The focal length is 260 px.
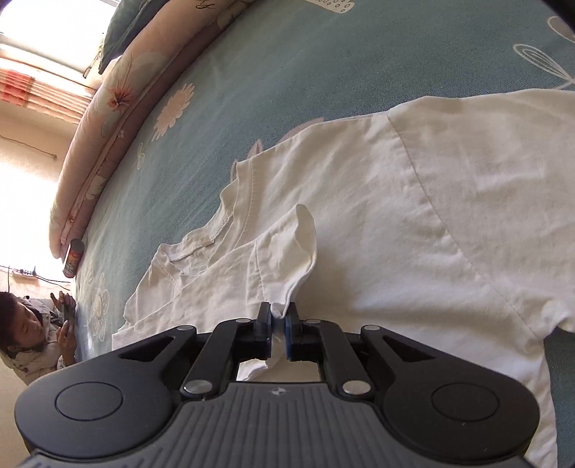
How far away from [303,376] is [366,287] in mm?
64

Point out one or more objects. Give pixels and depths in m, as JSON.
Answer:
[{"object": "shirt", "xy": [413, 201], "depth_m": 0.141}]

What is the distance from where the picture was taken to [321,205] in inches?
7.38

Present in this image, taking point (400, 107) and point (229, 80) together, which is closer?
point (400, 107)

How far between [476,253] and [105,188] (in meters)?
1.007

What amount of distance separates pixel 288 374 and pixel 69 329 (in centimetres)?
88.3

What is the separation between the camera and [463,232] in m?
0.117

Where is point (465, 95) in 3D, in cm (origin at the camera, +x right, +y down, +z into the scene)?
(13.0, -10.5, 12.8)

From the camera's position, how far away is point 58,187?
0.754m

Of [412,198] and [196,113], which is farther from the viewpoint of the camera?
[196,113]

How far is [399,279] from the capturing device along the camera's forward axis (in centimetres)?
13.5

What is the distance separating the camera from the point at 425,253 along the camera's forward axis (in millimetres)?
128

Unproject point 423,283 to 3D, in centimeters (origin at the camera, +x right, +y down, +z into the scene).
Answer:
(7.7, 1.9, 12.6)

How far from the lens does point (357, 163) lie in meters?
0.174

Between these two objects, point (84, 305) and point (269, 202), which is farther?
point (84, 305)

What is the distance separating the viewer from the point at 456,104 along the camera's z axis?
0.130 metres

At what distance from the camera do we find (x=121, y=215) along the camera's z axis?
527 mm

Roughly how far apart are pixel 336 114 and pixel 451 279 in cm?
15.6
